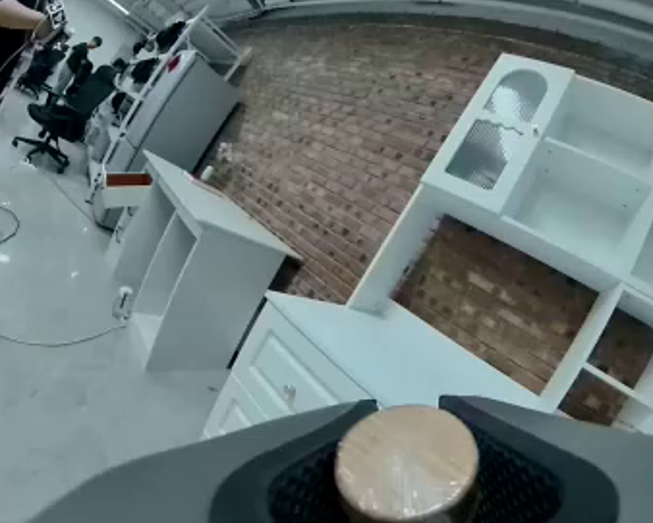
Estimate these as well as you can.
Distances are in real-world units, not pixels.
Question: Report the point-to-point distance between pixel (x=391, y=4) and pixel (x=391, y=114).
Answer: 1109 mm

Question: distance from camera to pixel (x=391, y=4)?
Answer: 1701 mm

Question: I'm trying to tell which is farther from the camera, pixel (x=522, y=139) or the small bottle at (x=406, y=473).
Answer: Pixel (x=522, y=139)

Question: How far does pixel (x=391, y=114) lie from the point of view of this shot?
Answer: 1476 mm

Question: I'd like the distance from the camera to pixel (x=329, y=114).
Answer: 1747 mm

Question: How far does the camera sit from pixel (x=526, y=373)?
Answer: 859 mm

